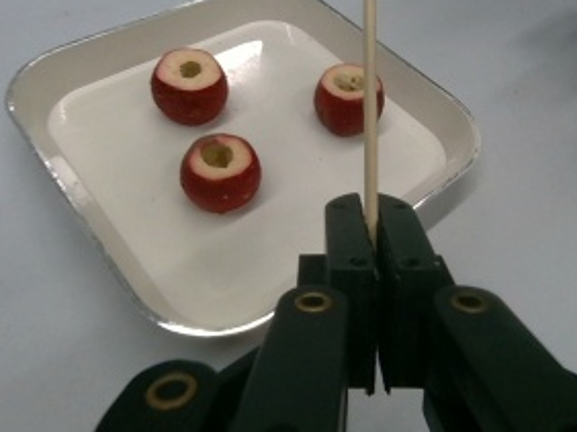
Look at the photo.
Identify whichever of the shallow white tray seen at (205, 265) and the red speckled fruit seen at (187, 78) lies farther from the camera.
Looks like the red speckled fruit.
